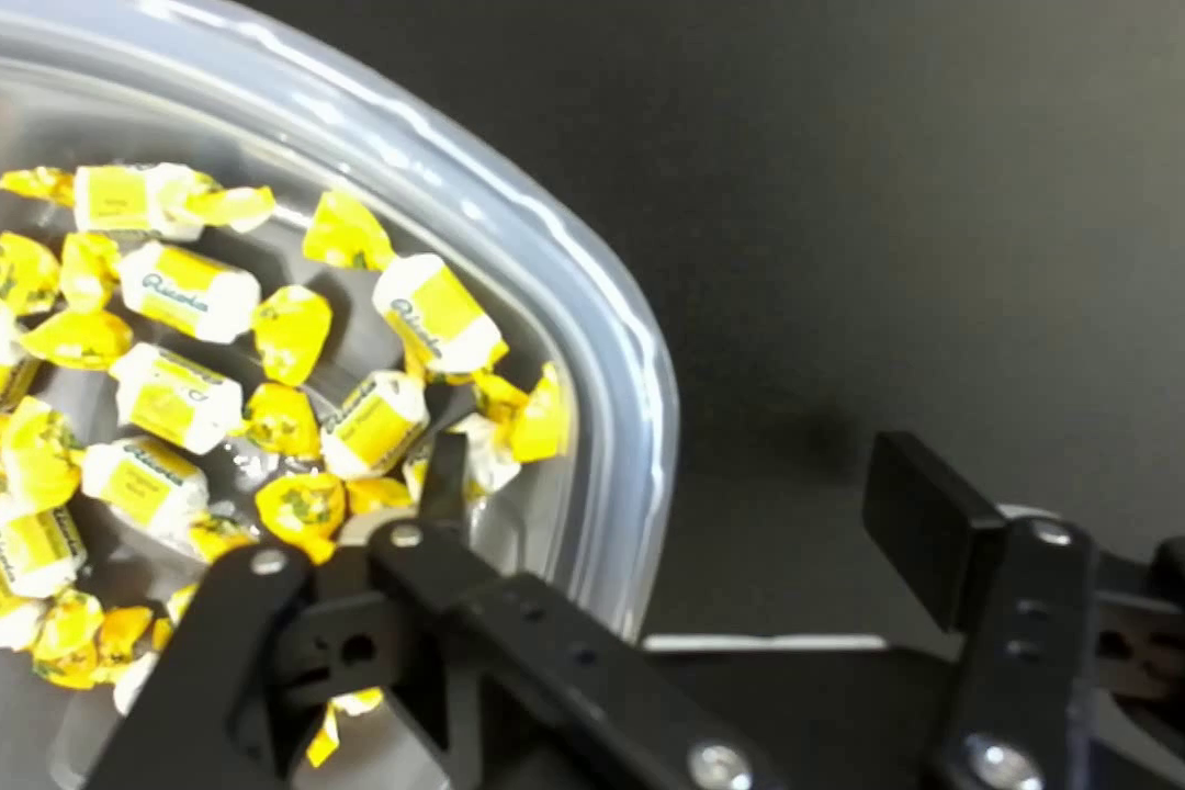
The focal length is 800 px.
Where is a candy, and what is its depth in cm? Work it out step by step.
Pixel: (176, 398)
Endpoints: (110, 371), (237, 426)
Size in the image = sqrt((237 - 110)^2 + (426 - 371)^2) = 138 px
Physical size: about 2.9 cm
Distance = focal length * physical size / size in the image = 800 * 2.9 / 138 = 16.8 cm
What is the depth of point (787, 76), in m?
0.155
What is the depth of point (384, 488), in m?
0.172
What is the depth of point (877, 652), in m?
0.096
